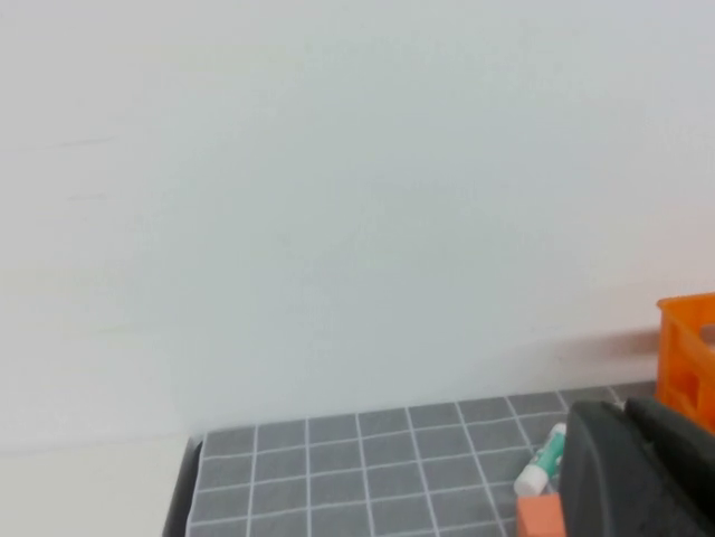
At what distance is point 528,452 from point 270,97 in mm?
369

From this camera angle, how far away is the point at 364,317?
629mm

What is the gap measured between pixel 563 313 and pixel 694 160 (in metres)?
0.170

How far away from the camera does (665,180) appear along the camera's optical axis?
57.5 centimetres

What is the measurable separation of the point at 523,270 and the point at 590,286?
6.5cm

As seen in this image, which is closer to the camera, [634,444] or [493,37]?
[634,444]

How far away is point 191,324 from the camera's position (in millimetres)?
627

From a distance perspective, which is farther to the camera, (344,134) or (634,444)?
(344,134)

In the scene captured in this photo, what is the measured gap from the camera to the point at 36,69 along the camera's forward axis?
52.9cm

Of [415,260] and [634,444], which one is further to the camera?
[415,260]

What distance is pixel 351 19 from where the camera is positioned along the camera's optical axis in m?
0.517

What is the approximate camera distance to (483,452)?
1.952 feet

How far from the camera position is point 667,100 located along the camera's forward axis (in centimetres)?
54.5

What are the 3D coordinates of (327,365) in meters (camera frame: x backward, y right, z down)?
(-0.651, -0.024, 0.085)

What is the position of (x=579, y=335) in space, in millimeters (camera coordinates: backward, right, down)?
(-640, 213, 54)

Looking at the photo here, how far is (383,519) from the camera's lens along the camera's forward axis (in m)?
0.540

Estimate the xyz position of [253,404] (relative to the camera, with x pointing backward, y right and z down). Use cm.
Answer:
(-66.9, -9.9, 12.6)

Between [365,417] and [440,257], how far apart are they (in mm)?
180

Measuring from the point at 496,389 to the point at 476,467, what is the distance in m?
0.106

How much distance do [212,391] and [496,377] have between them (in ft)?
0.909

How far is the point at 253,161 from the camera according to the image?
0.562 metres
